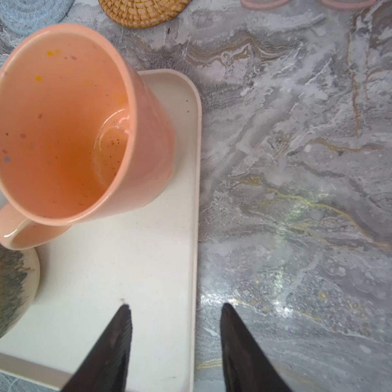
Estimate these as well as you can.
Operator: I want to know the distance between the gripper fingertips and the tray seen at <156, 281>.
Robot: 101 millimeters.
